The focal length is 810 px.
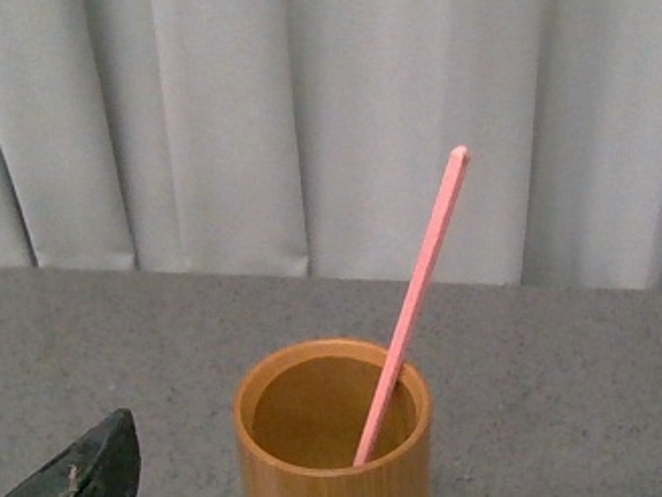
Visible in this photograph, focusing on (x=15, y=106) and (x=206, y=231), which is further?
(x=206, y=231)

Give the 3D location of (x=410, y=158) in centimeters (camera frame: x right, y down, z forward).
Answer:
(5.9, -6.6, 59.2)

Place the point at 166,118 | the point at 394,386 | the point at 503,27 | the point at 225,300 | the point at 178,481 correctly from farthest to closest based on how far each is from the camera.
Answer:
the point at 225,300
the point at 166,118
the point at 503,27
the point at 178,481
the point at 394,386

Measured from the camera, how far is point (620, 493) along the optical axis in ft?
1.450

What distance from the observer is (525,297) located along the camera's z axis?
611 millimetres

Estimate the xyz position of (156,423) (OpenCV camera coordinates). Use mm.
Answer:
(-108, 109, 510)

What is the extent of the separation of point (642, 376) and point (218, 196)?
330 mm

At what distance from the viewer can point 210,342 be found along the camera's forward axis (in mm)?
578

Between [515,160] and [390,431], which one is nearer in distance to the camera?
[390,431]

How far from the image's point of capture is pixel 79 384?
0.544 metres

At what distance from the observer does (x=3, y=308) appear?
2.038 ft

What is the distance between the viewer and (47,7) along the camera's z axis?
1.799ft

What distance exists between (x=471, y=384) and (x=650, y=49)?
26.1 cm

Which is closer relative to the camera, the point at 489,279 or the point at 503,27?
the point at 503,27

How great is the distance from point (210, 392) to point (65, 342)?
125mm

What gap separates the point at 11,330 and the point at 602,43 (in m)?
0.473

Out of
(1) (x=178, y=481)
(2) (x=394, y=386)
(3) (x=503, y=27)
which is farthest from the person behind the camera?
(3) (x=503, y=27)

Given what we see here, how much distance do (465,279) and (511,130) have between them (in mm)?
128

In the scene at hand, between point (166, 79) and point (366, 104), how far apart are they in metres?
0.141

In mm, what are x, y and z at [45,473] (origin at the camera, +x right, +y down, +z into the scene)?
(-30, 24, 87)

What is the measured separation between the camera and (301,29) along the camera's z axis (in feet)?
1.867

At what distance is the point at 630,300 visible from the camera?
60.5 cm

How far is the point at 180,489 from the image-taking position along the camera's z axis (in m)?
0.462
